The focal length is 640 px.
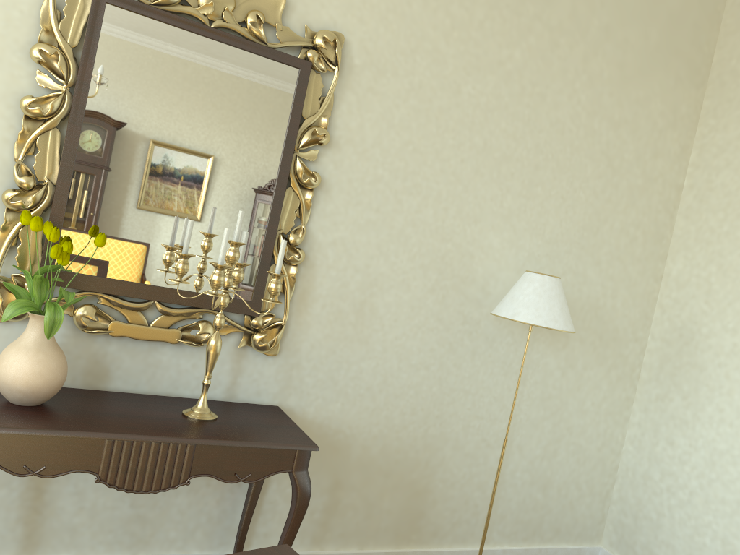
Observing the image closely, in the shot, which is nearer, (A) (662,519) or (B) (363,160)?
(B) (363,160)

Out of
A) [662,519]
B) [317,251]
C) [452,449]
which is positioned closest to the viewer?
[317,251]

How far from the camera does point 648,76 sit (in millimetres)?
3434

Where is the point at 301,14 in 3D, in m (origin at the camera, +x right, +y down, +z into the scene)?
(-0.28, -1.06, 2.58)

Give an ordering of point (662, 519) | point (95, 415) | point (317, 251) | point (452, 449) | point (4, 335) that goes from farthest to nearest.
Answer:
point (662, 519), point (452, 449), point (317, 251), point (4, 335), point (95, 415)

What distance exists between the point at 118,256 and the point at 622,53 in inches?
105

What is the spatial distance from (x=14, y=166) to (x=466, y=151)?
6.11 feet

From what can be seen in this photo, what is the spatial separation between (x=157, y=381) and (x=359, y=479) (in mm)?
1050

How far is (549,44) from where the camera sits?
10.3ft

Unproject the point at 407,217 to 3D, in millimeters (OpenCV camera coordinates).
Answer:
(172, -271, 2910)

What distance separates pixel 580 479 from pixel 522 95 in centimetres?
212

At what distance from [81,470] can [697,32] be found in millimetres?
3685

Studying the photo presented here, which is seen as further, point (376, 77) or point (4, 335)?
point (376, 77)

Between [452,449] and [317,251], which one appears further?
[452,449]

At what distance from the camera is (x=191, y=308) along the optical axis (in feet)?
8.19

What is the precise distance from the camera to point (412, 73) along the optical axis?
111 inches

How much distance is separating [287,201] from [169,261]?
0.53 metres

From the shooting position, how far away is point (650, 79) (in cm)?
344

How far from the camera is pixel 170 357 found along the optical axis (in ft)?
8.30

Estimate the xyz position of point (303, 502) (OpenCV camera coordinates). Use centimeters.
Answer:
(-23, 79, 225)

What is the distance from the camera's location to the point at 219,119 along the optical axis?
245cm

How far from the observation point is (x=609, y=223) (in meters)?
3.44

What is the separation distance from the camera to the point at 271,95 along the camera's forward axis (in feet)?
8.27
